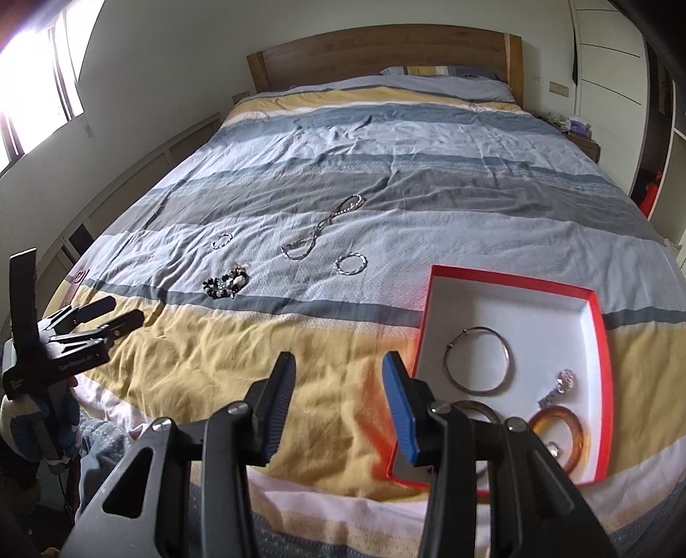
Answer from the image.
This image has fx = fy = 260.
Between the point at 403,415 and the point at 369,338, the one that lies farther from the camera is the point at 369,338.
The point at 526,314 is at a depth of 0.23 m.
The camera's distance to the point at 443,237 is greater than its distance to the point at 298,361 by 0.08 m.
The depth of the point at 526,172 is 0.43 m.
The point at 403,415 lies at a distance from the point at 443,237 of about 0.30 m.
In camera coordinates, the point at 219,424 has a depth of 0.07 m.
